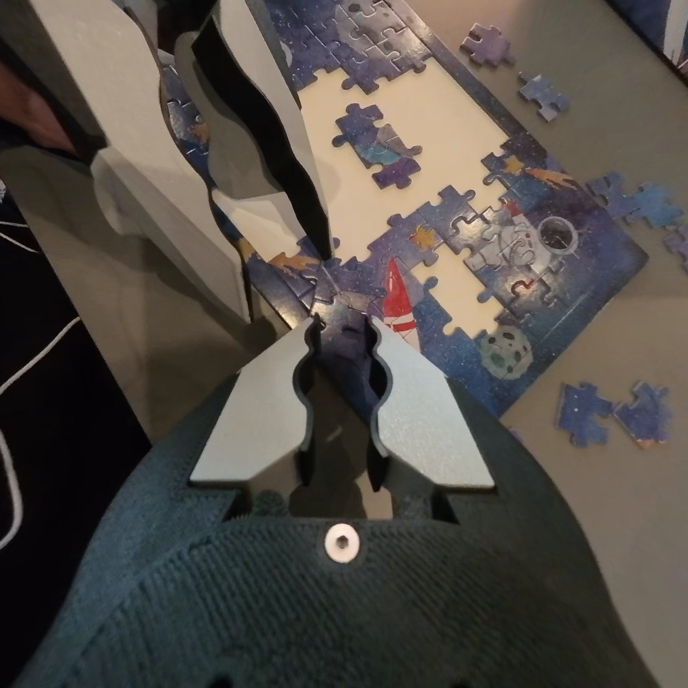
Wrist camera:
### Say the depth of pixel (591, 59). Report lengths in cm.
The camera is 22.3 centimeters from pixel (591, 59).

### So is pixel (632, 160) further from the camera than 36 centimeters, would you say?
No

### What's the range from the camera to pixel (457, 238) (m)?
0.180 meters, roughly.

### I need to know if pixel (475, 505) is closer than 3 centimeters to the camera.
No

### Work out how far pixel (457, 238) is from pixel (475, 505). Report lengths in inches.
Just about 6.4 inches.

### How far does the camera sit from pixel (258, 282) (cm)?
That's 16.0 centimeters.

